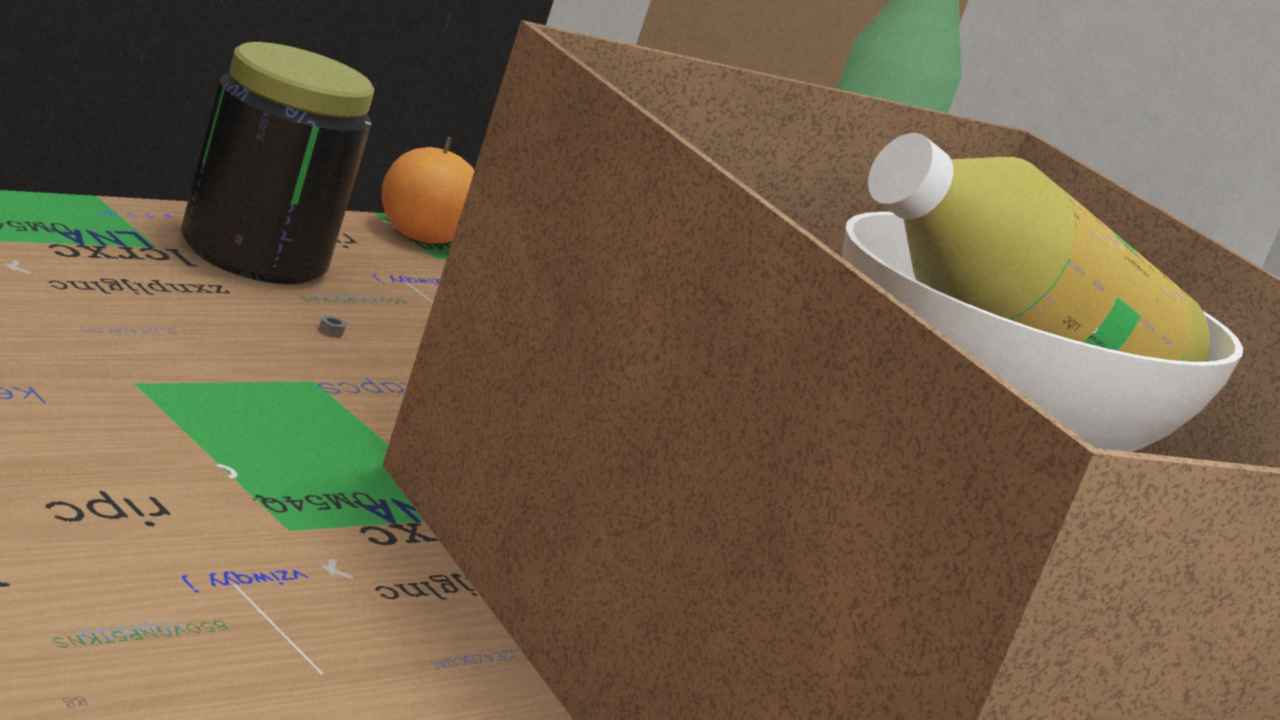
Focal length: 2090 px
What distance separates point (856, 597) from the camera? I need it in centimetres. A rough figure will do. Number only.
68

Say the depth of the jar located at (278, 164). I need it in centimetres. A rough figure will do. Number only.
112

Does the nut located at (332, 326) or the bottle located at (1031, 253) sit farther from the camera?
nut

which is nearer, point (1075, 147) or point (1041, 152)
point (1041, 152)

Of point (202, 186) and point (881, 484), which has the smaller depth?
point (881, 484)

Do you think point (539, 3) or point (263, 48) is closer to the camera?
point (263, 48)

